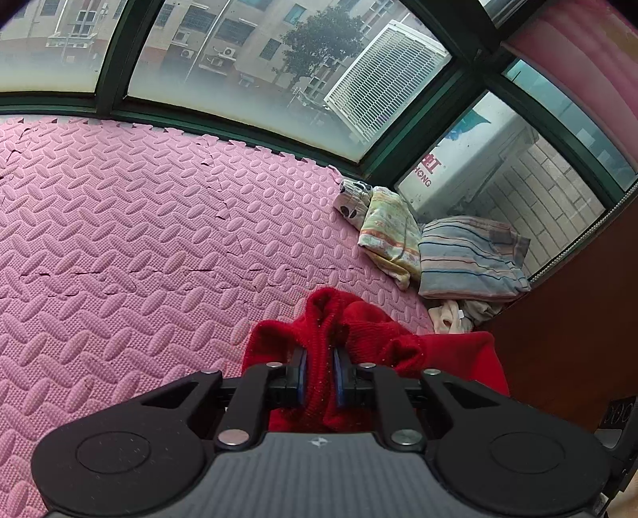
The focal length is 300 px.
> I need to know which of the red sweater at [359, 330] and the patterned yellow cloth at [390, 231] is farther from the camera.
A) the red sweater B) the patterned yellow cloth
B) the patterned yellow cloth
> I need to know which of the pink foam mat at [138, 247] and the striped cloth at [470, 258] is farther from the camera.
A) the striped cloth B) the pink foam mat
A) the striped cloth
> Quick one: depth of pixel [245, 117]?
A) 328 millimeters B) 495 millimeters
B) 495 millimeters
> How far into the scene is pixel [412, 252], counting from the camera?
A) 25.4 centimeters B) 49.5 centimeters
B) 49.5 centimeters
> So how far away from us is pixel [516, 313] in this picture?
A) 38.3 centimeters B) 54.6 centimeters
A) 38.3 centimeters
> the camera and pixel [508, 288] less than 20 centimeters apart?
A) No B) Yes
A) No
